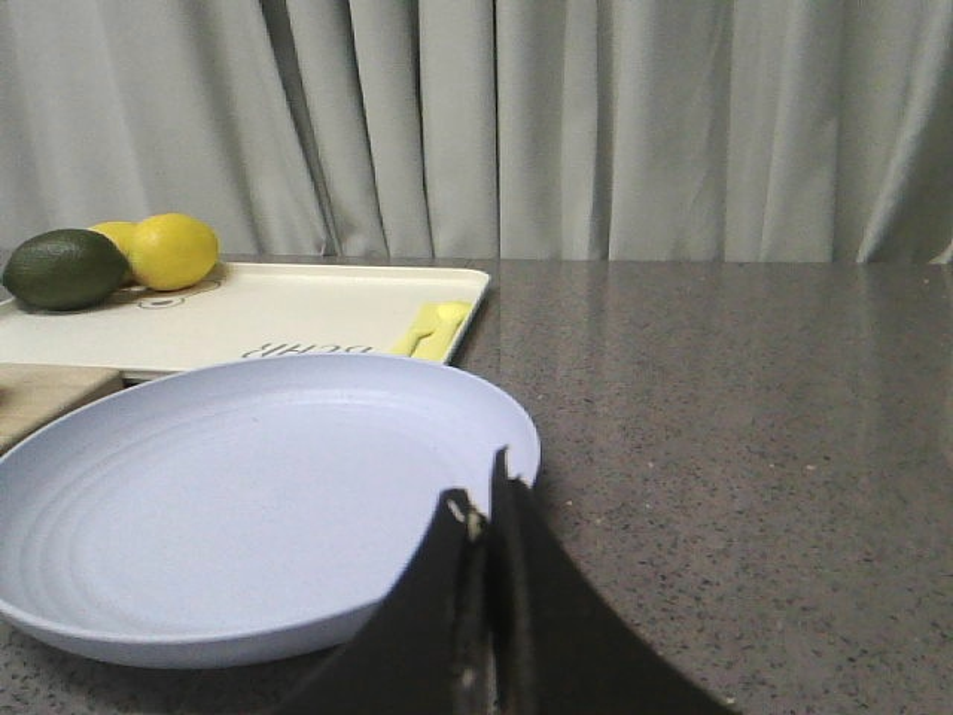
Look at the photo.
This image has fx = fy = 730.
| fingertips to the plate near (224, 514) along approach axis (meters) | 0.17 |
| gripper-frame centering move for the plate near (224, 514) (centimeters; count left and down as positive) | [+11, +11] |
